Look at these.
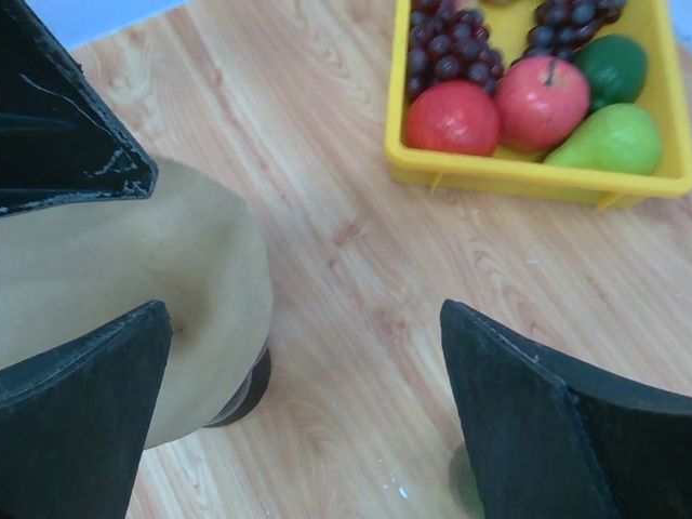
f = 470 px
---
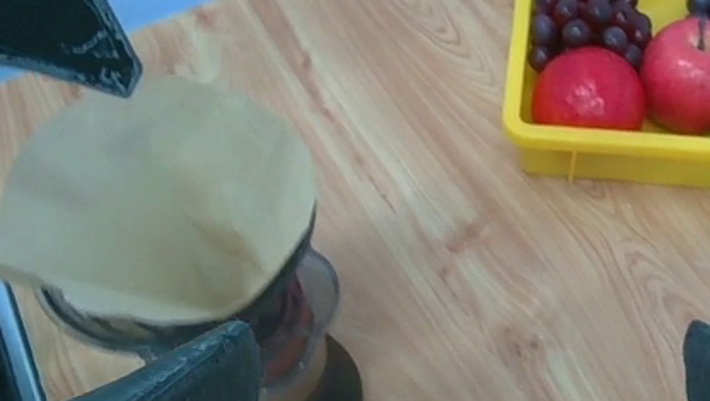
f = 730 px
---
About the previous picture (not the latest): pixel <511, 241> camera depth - 422 mm
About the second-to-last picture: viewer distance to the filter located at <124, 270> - 175 mm
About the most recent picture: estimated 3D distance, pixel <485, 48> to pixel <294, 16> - 167 mm
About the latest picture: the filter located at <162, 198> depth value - 282 mm
